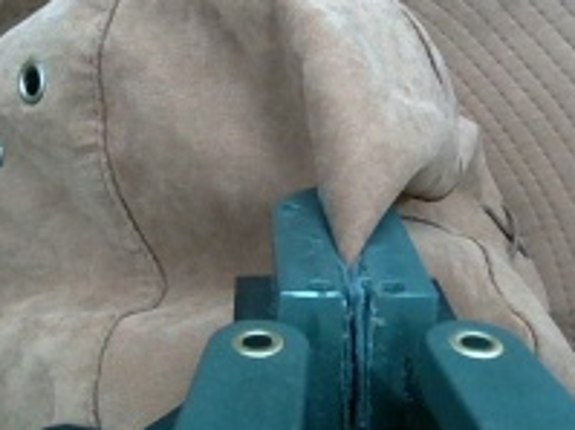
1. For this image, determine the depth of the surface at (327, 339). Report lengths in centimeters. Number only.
8.1
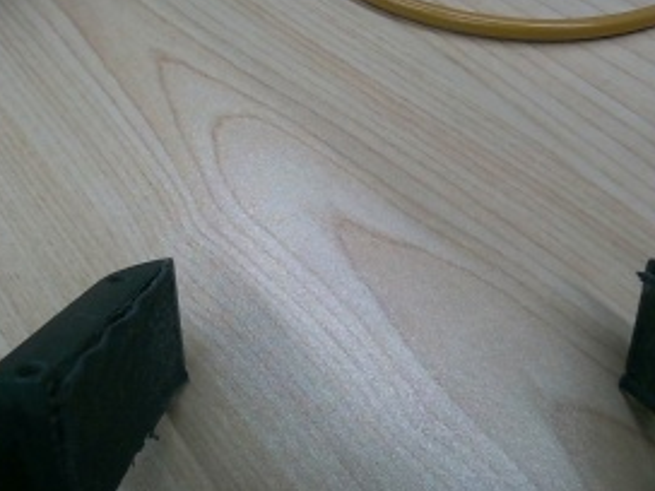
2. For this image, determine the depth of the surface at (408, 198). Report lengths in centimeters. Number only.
12.4
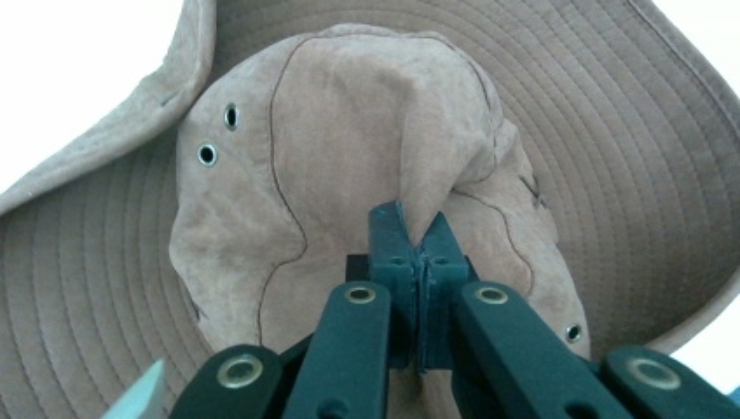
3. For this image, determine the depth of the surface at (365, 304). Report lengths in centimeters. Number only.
6.9
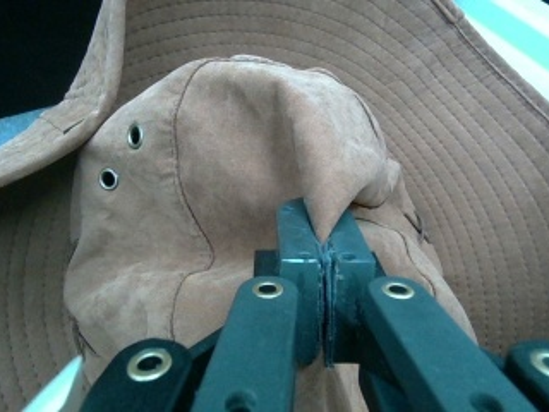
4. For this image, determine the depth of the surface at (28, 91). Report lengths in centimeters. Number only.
122.7
